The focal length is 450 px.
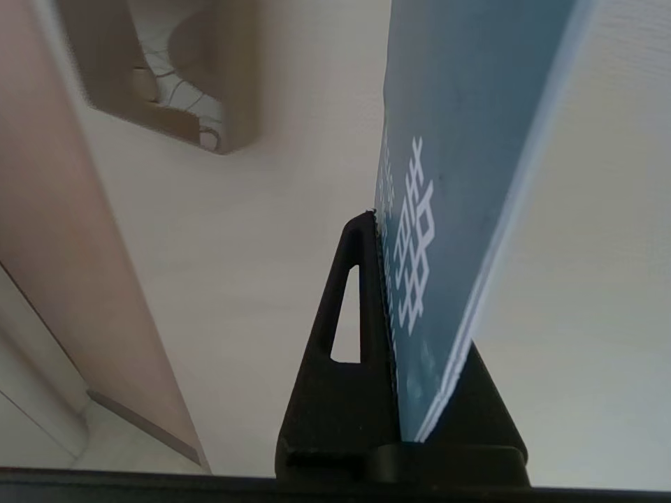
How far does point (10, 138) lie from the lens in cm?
38.1

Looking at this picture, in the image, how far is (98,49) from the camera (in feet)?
0.634

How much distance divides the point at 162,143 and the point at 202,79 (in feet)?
0.246

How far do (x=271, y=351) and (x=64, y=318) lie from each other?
0.486 m

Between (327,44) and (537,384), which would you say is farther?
(537,384)

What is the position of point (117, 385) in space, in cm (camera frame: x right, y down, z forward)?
(-40.5, 24.9, 82.8)

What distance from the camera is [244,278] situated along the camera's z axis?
291 millimetres

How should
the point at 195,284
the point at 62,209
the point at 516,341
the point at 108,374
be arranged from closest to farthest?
the point at 516,341, the point at 195,284, the point at 62,209, the point at 108,374

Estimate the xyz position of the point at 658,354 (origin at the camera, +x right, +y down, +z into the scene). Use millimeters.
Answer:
(131, 42, 180)

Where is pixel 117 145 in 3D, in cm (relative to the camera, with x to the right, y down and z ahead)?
(-12.9, -6.3, 26.4)

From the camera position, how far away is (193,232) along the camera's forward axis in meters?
0.283

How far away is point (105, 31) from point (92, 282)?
0.402 metres

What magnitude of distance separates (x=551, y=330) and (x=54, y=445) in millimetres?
922

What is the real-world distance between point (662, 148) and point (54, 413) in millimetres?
939

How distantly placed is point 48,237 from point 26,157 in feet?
0.408

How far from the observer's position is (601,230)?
0.156 meters

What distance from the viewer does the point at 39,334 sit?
723 mm

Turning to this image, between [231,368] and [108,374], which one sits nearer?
[231,368]

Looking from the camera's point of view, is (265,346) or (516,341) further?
(265,346)

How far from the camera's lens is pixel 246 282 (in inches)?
11.57

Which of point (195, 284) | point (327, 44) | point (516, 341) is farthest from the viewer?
point (195, 284)

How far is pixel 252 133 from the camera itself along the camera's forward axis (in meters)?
0.203

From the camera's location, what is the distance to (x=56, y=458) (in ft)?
2.729
